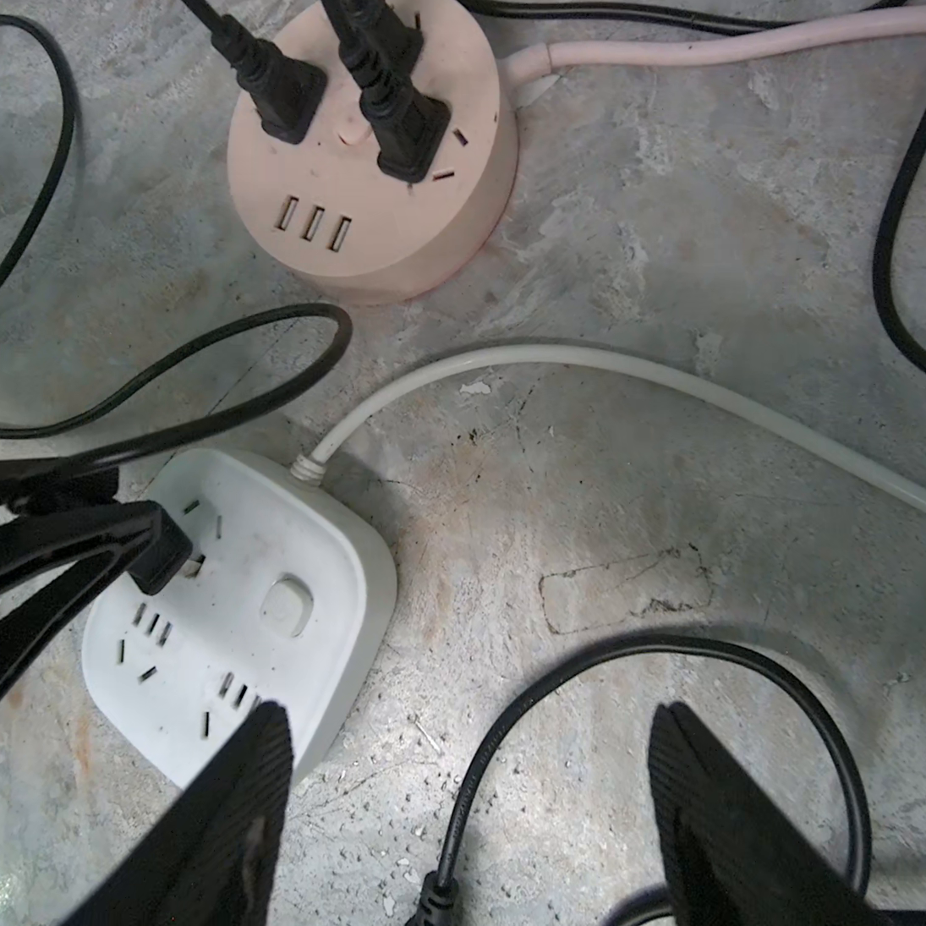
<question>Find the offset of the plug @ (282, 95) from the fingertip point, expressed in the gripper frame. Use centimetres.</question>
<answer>6.4 cm to the left, then 9.2 cm up, then 16.3 cm forward</answer>
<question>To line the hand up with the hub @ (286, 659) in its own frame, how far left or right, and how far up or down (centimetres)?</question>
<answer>5.8 cm to the left, then 6.2 cm down</answer>
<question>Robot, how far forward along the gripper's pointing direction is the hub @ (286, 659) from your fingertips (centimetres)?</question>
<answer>7.0 cm</answer>
